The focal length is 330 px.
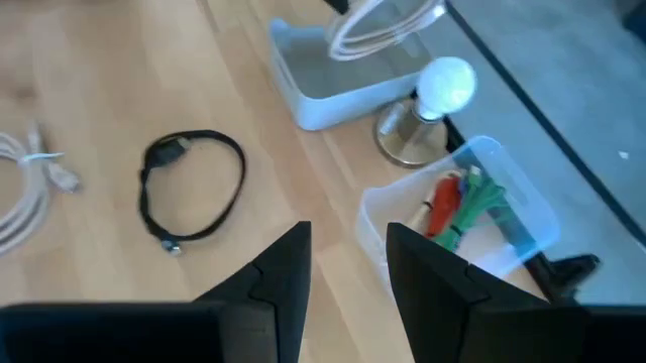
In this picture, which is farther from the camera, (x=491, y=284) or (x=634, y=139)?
(x=634, y=139)

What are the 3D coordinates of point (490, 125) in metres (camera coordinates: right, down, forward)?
(0.853, -0.278, 1.651)

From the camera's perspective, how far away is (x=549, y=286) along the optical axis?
15.55 inches

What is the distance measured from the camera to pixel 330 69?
0.495 m

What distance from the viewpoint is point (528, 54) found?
1.912 meters

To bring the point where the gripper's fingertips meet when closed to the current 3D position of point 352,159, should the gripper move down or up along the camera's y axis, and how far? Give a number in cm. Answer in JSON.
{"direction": "up", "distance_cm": 4.7}

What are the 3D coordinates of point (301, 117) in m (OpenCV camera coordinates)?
(-0.026, -0.082, 0.426)

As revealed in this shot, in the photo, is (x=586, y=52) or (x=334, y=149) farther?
(x=586, y=52)

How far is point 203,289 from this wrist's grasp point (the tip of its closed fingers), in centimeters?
29.9

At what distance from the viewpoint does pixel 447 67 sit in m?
0.333

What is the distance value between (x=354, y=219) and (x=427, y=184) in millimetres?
115

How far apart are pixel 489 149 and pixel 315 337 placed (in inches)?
11.71

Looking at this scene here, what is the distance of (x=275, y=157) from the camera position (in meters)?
0.430

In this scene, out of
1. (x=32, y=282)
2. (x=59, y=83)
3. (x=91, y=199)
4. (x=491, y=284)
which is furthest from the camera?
(x=59, y=83)

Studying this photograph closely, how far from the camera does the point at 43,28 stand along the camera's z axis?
0.458 metres

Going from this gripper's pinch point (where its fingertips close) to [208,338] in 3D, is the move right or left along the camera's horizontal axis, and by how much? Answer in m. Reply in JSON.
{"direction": "left", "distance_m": 0.022}

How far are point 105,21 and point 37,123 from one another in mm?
183

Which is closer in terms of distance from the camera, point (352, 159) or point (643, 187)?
point (352, 159)

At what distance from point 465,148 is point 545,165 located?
4.923 feet

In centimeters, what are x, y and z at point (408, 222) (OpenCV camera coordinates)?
(10.9, 5.3, 41.3)

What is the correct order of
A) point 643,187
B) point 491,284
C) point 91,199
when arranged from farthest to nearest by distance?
point 643,187
point 91,199
point 491,284

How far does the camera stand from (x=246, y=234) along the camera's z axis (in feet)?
1.263

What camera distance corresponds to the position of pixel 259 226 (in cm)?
39.1

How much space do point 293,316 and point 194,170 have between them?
1.212ft

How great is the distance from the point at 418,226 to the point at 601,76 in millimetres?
2261

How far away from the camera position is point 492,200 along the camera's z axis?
15.61 inches

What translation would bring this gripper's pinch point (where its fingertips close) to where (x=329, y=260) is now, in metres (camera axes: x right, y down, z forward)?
(-0.001, 0.076, 0.278)
